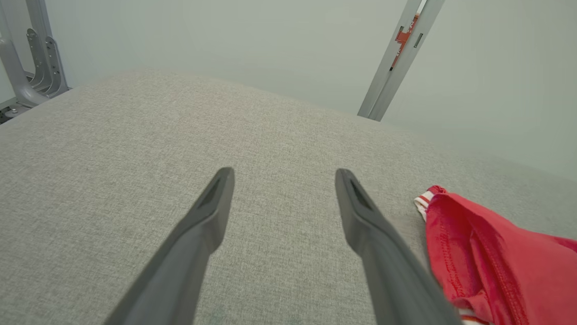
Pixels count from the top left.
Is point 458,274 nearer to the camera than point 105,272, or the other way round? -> point 105,272
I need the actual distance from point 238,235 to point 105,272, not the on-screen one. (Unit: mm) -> around 90 mm
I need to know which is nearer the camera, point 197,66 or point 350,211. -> point 350,211
